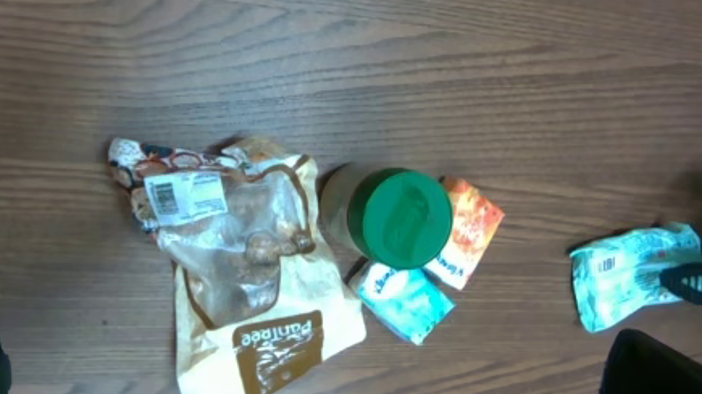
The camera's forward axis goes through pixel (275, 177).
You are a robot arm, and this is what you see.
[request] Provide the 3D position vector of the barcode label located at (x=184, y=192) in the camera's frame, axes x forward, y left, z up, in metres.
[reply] [0.346, 0.059, -0.010]
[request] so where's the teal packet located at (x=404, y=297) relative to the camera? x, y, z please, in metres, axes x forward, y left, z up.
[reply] [0.407, -0.100, -0.093]
